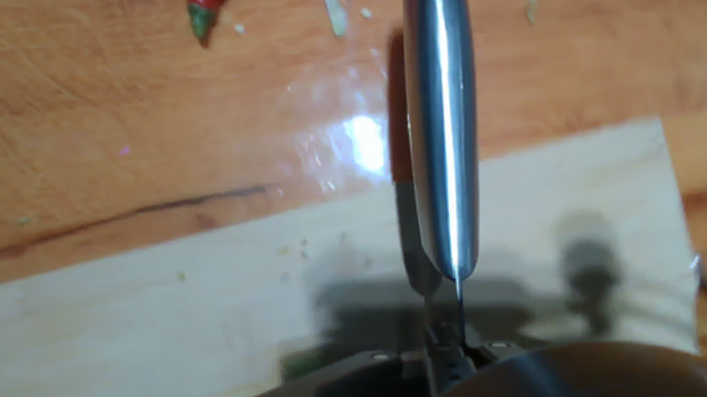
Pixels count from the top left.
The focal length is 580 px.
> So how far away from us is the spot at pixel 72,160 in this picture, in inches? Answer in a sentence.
From the viewpoint of this photo, the spot at pixel 72,160 is 11.3 inches away.
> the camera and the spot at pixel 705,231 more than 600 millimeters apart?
No.
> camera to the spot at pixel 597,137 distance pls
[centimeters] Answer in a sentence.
The range from the camera to the spot at pixel 597,137 is 27.1 centimeters.
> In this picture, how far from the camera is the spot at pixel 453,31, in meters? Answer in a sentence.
From where the picture was taken, the spot at pixel 453,31 is about 0.176 meters away.
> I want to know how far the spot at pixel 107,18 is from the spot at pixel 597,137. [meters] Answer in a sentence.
As the crow flies, the spot at pixel 107,18 to the spot at pixel 597,137 is 0.242 meters.
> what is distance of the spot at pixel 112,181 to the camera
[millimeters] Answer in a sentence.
The camera sees the spot at pixel 112,181 at a depth of 288 millimeters.
